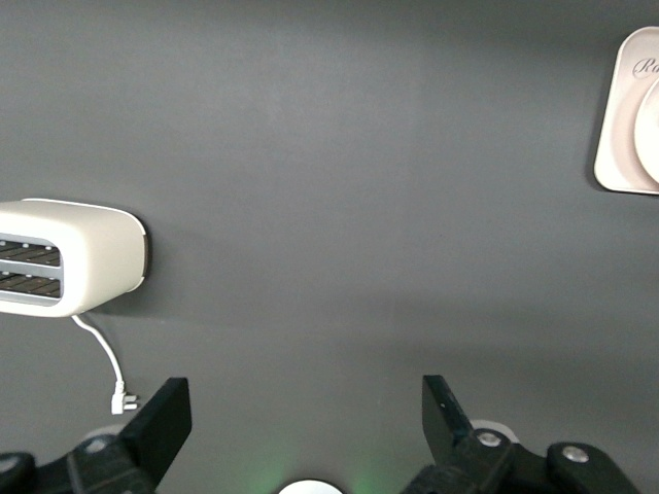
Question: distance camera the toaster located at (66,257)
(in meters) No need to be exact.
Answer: Somewhere near 0.49 m.

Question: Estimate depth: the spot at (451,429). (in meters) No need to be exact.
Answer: 0.11 m, roughly.

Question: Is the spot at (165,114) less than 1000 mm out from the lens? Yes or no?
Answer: Yes

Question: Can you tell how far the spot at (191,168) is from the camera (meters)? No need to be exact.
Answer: Roughly 0.62 m from the viewpoint.

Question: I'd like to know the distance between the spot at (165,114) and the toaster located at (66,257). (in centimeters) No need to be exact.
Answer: Around 26 cm, point to point.

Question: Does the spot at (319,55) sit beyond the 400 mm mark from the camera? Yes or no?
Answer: Yes

